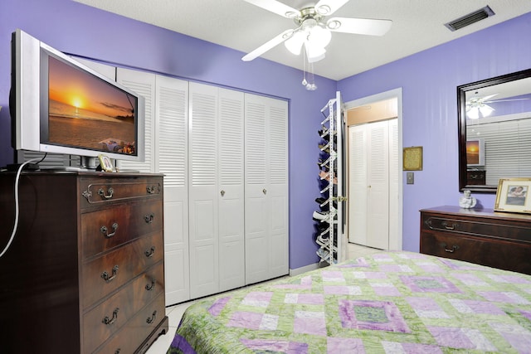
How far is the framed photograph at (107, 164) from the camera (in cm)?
168.4
